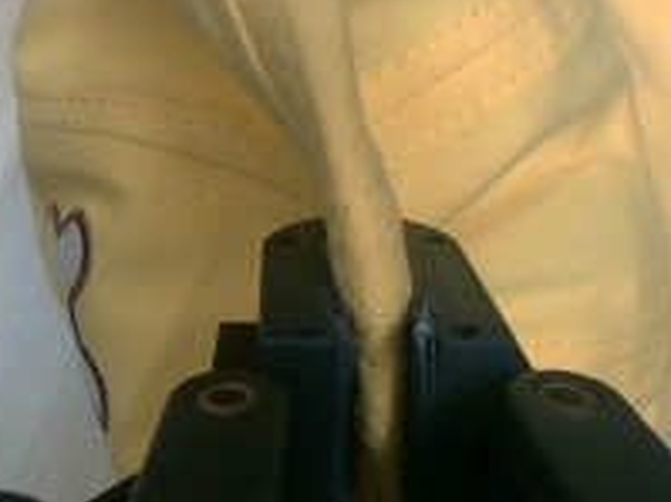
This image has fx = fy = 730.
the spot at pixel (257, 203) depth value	139 mm
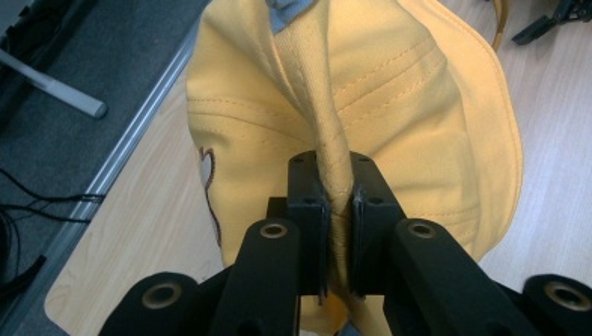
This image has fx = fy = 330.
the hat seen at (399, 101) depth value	131 mm
